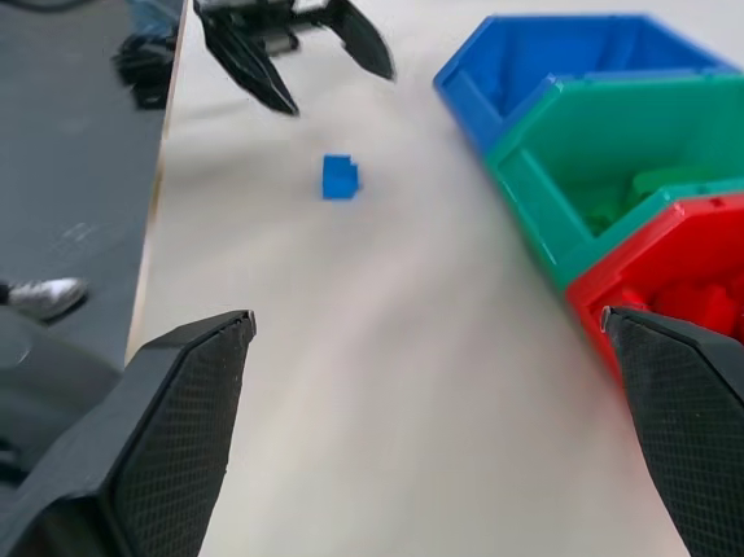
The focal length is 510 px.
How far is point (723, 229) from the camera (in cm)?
22.4
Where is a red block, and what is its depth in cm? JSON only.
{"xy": [735, 264], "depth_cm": 24.3}
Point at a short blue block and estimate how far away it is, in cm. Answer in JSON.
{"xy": [341, 184], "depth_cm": 33.4}
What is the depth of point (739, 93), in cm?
32.4
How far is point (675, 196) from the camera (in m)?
0.22
